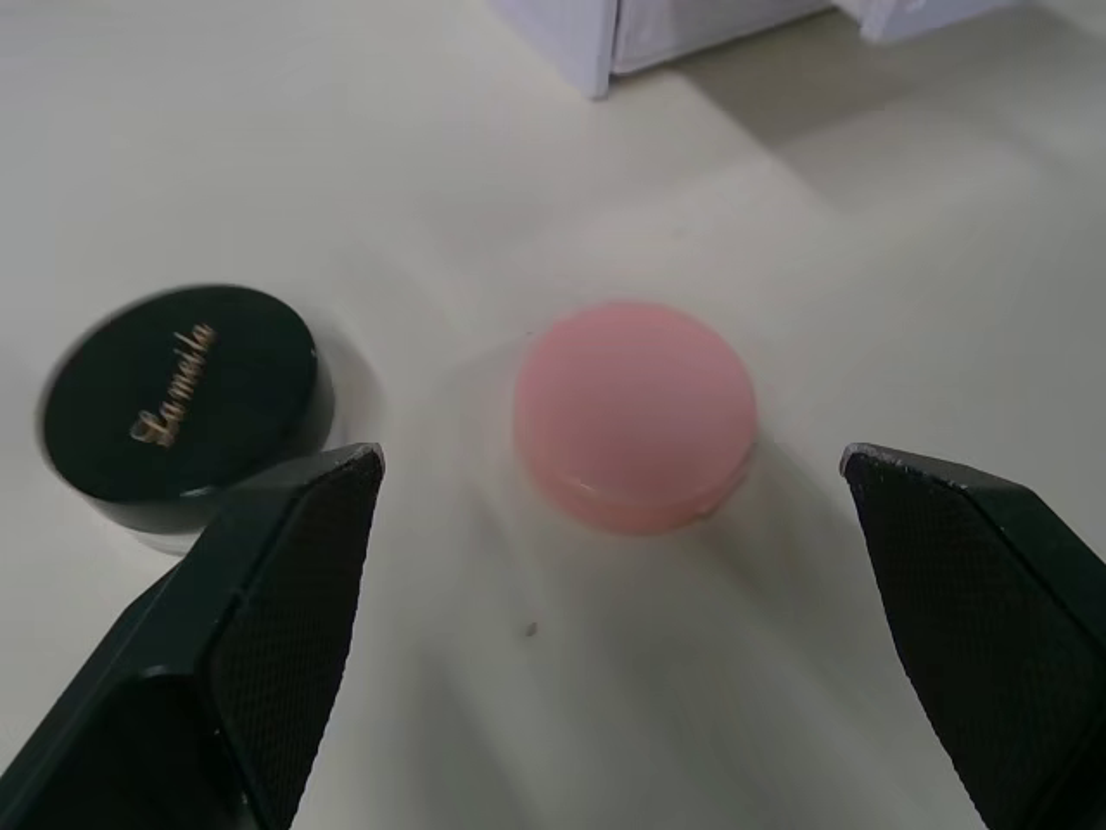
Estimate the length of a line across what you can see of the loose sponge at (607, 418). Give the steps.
Real span ≈ 5.4 cm
Edge pixels: (514, 418), (756, 418)
Span in the image = 756 − 514 = 242 px
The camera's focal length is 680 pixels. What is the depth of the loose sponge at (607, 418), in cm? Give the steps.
Depth = focal length × real span / span in the image = 680 × 5.4 / 242 = 15.2 cm
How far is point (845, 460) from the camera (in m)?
0.102
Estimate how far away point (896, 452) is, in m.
0.095
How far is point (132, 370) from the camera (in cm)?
13.6
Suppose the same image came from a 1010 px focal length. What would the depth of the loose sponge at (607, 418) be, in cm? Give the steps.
Depth = focal length × real span / span in the image = 1010 × 5.4 / 242 = 22.5 cm
